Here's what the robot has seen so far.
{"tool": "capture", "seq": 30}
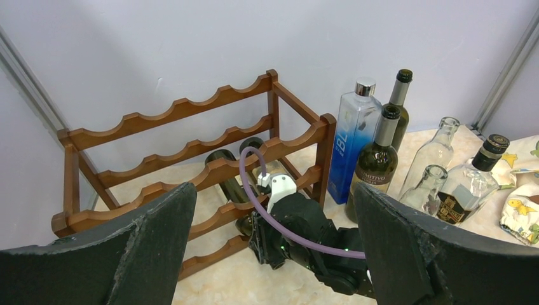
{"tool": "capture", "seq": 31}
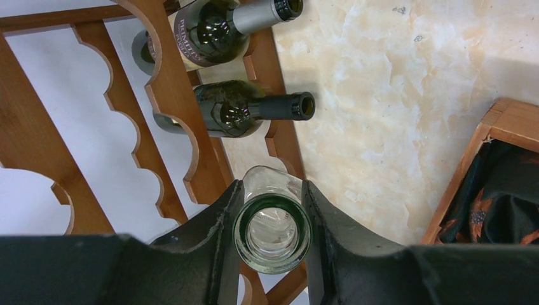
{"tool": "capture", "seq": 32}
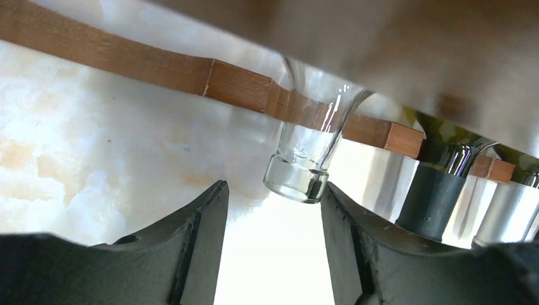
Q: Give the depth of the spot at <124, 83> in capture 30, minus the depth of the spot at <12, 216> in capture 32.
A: 0.502 meters
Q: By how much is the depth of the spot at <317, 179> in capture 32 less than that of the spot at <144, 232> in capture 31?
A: 0.518 meters
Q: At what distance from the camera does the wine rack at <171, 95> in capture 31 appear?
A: 0.245 meters
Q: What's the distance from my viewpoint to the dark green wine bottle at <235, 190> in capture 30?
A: 0.579 meters
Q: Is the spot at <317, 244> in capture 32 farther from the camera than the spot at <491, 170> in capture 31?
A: Yep
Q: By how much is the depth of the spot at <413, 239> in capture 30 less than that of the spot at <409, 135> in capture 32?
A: 0.065 meters
